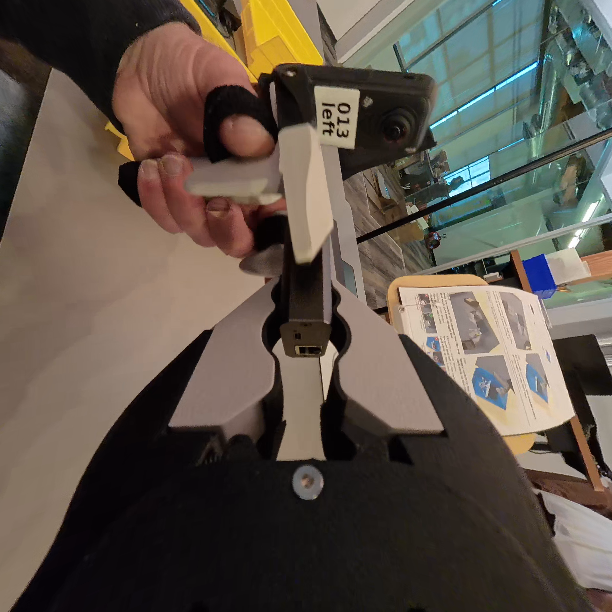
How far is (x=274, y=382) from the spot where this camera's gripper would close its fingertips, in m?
0.086

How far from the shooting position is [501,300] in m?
0.541

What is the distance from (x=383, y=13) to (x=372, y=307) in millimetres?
4352

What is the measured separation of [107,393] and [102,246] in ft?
0.492

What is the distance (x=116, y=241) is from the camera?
0.928ft

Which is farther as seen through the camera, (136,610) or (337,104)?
(337,104)

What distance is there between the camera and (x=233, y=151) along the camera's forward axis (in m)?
0.111

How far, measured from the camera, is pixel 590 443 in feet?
4.440

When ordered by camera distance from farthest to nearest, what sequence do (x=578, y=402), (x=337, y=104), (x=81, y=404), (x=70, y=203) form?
1. (x=578, y=402)
2. (x=70, y=203)
3. (x=81, y=404)
4. (x=337, y=104)

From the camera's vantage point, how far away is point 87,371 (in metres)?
0.237

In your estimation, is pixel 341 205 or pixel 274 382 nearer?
pixel 274 382

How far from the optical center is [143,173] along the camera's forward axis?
143 millimetres

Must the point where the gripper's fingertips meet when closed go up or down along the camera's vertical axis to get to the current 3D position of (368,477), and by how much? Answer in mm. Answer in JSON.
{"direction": "down", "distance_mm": 48}

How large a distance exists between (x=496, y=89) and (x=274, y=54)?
6737 mm

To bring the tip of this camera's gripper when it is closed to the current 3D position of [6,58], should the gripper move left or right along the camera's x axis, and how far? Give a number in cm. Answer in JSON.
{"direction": "left", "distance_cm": 40.3}

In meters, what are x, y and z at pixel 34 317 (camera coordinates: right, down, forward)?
(-0.230, 0.010, 0.218)

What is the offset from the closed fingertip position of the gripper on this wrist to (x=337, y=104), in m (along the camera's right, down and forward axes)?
(0.021, -0.120, 0.019)

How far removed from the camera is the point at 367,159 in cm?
119.8

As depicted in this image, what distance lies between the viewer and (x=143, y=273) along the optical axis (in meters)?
0.298

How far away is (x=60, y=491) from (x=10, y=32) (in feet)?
1.020

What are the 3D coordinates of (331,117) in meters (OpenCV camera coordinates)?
(0.018, -0.132, 0.180)

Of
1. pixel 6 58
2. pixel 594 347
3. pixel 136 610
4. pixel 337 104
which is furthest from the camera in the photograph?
pixel 594 347

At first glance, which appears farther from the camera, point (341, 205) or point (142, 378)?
point (341, 205)

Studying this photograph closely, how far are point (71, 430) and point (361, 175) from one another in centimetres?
408.9

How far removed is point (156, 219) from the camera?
162mm

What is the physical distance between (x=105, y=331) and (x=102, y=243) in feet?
0.310

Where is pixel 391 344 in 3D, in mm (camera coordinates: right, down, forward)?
(30, 13, 89)
